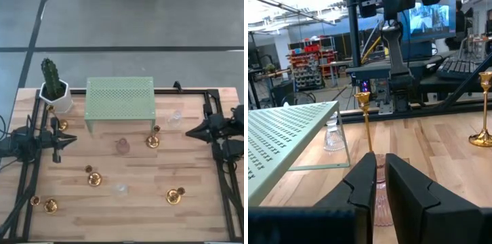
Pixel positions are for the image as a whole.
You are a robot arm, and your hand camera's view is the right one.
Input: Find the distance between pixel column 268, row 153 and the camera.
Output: Roughly 22.2 centimeters.
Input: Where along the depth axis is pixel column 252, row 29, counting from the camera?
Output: That's 381.7 centimeters.
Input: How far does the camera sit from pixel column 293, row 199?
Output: Looks like 35.1 centimeters.
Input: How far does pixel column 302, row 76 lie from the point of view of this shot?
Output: 378.7 centimeters or so.
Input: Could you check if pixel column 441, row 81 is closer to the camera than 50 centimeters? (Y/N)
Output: N.
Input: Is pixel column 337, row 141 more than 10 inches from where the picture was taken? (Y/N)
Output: Y.
